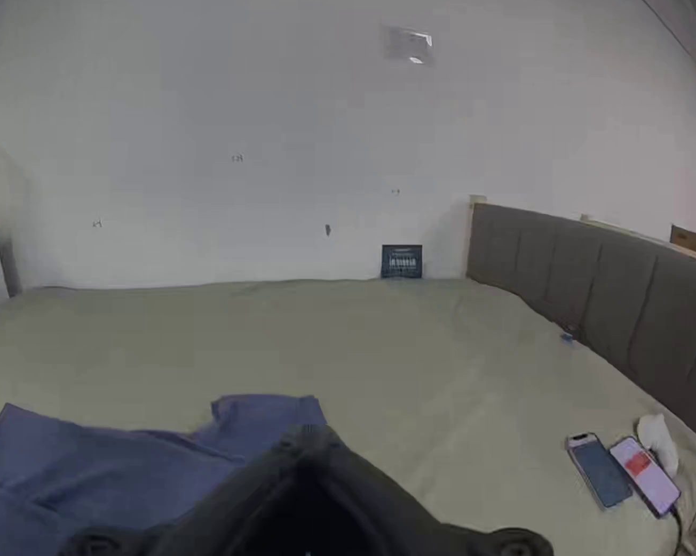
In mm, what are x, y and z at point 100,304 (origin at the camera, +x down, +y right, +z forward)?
(79, -845, 805)

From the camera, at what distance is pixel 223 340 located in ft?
2.075

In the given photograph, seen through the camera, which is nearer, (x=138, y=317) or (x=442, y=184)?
(x=138, y=317)

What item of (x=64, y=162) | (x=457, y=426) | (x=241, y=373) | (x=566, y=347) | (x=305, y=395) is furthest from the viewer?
(x=64, y=162)

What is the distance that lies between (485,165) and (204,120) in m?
1.152

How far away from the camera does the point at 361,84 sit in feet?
3.354

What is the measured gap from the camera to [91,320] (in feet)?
2.194

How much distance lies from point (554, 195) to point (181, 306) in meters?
1.707

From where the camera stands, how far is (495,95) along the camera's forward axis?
1.114 m

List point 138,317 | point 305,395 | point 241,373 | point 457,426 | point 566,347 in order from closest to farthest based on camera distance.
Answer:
point 457,426 < point 305,395 < point 241,373 < point 566,347 < point 138,317

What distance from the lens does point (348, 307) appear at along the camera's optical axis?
0.852m

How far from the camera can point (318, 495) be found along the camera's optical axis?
0.075 m

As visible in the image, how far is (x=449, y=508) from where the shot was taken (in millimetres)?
278

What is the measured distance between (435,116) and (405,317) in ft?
2.804

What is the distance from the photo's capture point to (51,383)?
376mm

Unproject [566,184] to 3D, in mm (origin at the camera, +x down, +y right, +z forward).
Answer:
(-499, 1151, 1290)

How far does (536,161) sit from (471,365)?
120.0cm

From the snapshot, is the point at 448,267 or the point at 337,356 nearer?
the point at 337,356

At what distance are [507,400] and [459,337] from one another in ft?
0.735

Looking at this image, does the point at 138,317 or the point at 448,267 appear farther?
the point at 448,267

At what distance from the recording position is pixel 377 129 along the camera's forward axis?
1084 mm

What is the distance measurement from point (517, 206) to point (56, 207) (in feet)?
6.878

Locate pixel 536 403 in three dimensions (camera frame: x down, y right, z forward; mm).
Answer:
(211, 337, 442)
